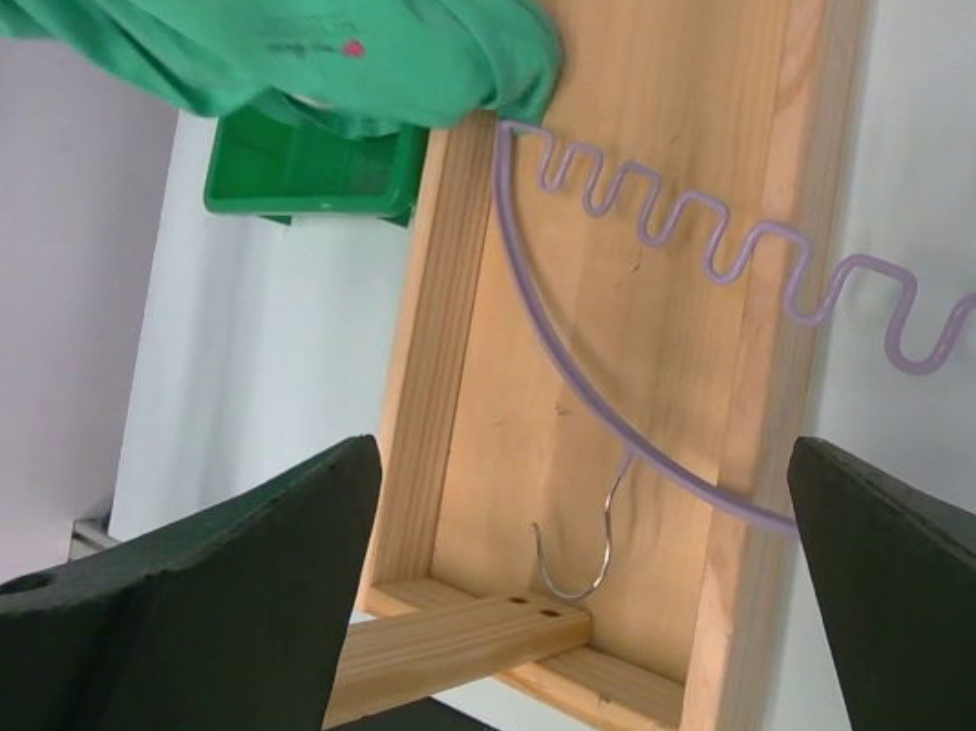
How far do I need to slide sideways to line up with the metal hook?
Answer:
left 1.1 centimetres
What distance along the pointing axis separates the jaws from the metal hook?
Answer:
6.5 centimetres
